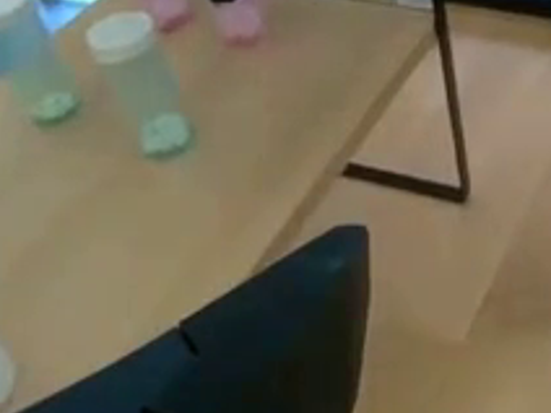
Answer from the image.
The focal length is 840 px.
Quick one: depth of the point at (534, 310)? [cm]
About 45.9 cm

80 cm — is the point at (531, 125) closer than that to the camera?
Yep

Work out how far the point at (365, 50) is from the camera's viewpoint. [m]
About 0.416 m

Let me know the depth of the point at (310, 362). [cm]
About 8.5 cm

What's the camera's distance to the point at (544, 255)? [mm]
About 483 mm

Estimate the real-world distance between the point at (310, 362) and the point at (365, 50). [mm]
About 346 mm

